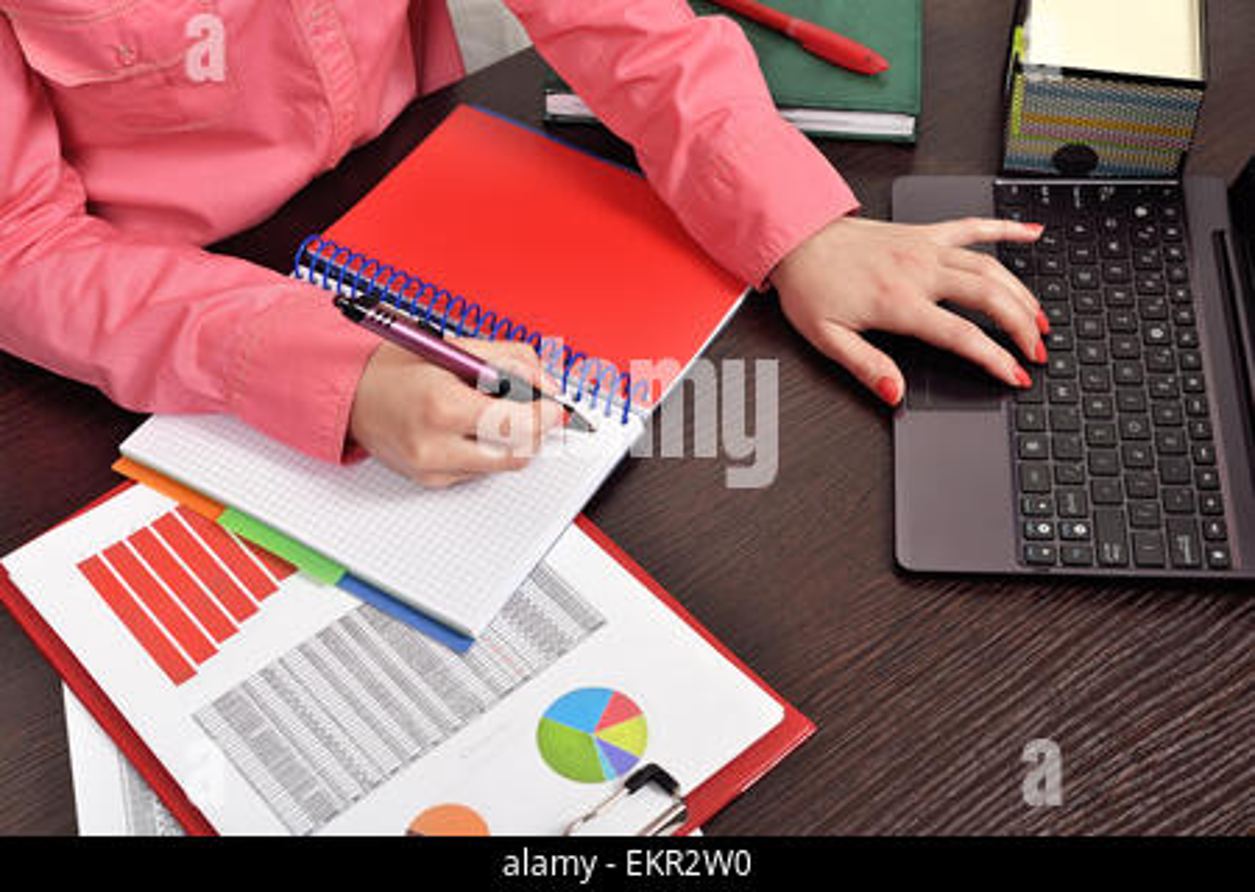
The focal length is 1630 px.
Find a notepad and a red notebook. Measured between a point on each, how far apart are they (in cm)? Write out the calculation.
Notepad: pixel (464, 280), depth ≈ 93.6 cm
Red notebook: pixel (534, 246), depth ≈ 95.1 cm
Offset across the image ≈ 4.4 cm
Depth offset = 95.1 − 93.6 = 1.5 cm
Total distance = √(offset across the image² + depth offset²) = √(4.4² + 1.5²) = 4.6 cm
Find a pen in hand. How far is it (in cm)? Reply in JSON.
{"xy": [450, 355], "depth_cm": 82.9}
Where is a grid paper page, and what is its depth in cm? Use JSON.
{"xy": [391, 511], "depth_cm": 85.5}
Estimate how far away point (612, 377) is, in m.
0.898
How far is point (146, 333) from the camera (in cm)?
90.0
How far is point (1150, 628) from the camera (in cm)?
82.3
